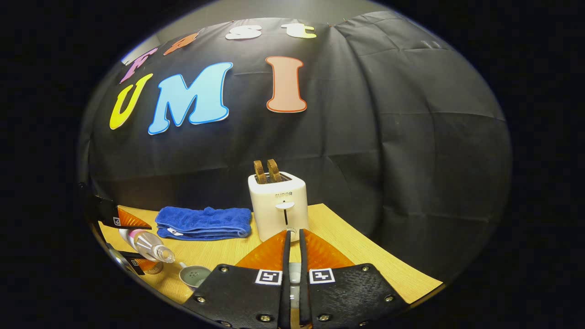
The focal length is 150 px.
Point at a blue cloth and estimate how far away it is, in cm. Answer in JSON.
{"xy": [210, 224], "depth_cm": 32.6}
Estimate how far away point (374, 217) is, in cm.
44.1
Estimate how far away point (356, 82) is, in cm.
45.0
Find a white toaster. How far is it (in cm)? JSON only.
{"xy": [279, 198], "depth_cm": 26.8}
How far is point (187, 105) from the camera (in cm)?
35.9
